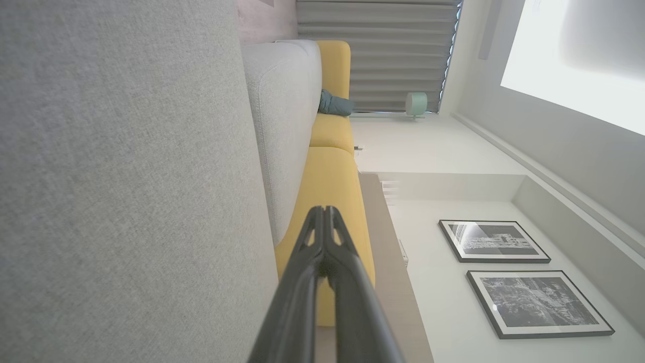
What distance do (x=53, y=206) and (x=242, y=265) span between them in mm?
242

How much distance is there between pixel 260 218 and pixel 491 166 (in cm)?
246.4

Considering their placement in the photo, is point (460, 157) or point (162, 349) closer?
point (162, 349)

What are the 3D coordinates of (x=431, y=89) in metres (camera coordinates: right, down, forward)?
(1.627, -1.527, 3.635)

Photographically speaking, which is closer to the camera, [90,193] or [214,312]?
[90,193]

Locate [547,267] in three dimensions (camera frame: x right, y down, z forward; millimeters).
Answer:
(1452, 489, 1528)

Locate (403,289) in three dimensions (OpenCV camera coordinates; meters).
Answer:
(0.371, 0.446, 1.122)

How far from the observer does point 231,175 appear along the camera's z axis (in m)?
0.298

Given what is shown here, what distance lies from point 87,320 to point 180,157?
12.4cm

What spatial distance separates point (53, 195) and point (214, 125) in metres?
0.165

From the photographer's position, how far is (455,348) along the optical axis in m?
1.142

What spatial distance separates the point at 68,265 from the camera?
11.9 cm

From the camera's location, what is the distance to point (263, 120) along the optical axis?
23.45 inches

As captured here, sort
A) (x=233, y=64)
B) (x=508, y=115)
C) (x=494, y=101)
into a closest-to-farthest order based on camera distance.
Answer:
1. (x=233, y=64)
2. (x=508, y=115)
3. (x=494, y=101)

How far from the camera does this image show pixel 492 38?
2.901m

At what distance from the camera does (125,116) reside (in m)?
0.148

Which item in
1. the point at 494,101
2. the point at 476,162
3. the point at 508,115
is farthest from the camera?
the point at 494,101

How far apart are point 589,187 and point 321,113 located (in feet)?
7.412

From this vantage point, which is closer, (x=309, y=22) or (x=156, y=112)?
(x=156, y=112)

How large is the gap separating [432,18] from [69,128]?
408.0cm

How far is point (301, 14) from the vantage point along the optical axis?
315.3 centimetres

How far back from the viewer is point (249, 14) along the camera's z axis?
1412 millimetres

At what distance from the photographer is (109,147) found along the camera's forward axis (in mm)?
139
